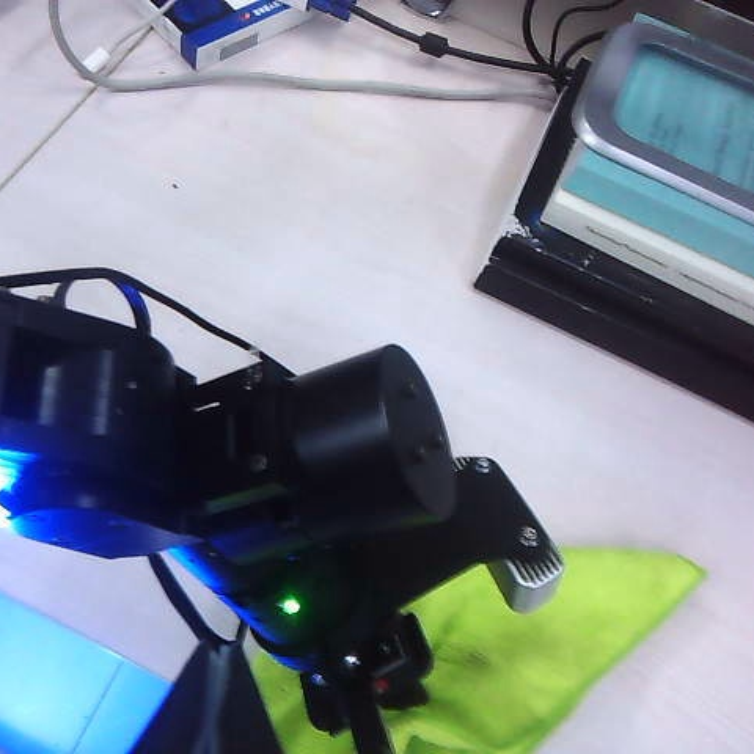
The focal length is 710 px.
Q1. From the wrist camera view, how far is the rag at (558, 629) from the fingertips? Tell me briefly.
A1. That's about 14.0 inches.

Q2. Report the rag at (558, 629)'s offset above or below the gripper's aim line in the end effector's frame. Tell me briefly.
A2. It's 9.6 inches down.

